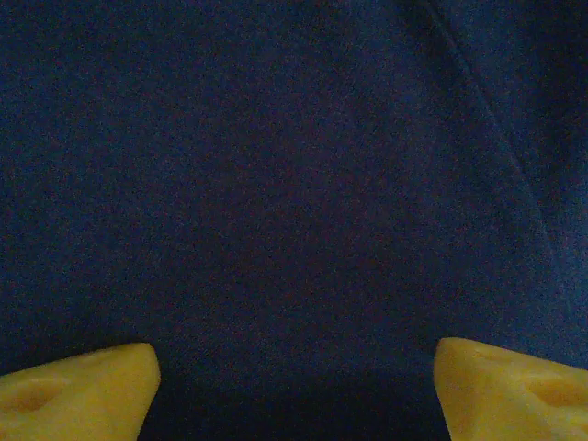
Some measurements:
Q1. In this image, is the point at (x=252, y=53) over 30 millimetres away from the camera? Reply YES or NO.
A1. YES.

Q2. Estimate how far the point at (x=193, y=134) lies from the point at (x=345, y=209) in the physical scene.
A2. 40 millimetres.

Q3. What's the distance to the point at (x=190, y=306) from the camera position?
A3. 91 millimetres.

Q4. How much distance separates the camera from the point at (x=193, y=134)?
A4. 80 millimetres.

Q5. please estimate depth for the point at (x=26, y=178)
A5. 78 millimetres.

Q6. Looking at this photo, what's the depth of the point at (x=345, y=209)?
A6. 90 millimetres.

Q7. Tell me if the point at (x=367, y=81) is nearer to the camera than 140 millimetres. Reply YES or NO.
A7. YES.

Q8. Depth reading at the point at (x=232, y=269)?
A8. 90 millimetres.

